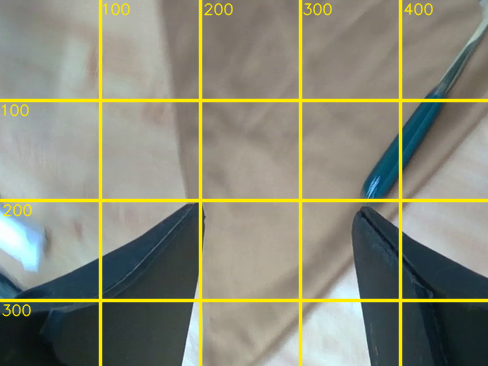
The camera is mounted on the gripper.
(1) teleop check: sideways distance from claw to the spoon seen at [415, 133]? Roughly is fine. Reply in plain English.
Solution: Estimate: 9 centimeters right.
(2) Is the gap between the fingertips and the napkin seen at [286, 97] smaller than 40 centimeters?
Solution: yep
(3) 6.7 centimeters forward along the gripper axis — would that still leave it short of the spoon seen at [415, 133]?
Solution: yep
